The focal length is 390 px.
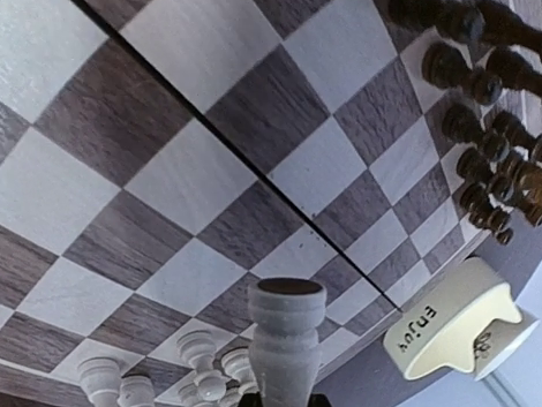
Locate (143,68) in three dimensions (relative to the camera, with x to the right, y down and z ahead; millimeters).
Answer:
(-30, -31, 84)

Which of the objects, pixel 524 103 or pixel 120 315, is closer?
pixel 120 315

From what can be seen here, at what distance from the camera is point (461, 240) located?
0.718ft

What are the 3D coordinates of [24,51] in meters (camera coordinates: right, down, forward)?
(-0.053, -0.033, 0.069)

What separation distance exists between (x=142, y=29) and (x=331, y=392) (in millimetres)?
378

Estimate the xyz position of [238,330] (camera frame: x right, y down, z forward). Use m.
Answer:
(-0.015, 0.056, 0.167)

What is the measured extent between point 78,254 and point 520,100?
20.1 cm

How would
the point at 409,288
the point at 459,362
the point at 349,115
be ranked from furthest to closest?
the point at 459,362
the point at 409,288
the point at 349,115

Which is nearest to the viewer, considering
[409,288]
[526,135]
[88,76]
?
[88,76]

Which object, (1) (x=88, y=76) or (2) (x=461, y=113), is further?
(2) (x=461, y=113)

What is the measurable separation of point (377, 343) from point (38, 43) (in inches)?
13.22

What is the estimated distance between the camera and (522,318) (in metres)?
0.407

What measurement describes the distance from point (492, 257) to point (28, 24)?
40.3 cm

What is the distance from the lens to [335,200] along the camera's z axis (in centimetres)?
14.1

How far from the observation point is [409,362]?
0.294 meters

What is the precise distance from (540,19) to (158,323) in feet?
0.688

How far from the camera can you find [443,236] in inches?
7.95

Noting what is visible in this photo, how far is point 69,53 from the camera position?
0.242 feet

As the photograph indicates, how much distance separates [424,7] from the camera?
0.305ft

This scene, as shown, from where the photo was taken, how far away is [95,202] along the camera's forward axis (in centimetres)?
9.9

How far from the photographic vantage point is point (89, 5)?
70 mm

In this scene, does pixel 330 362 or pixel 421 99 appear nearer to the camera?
pixel 421 99

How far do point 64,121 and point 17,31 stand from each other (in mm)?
24
